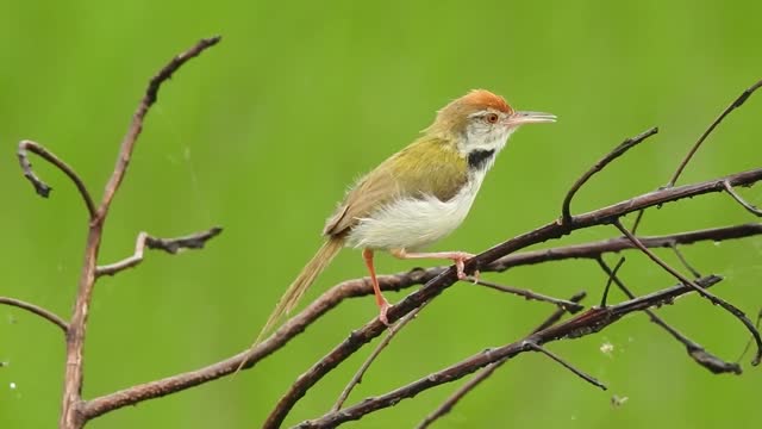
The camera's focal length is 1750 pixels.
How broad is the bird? Something like 4.2 cm.
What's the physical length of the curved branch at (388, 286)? Best guess, 18.8 cm.
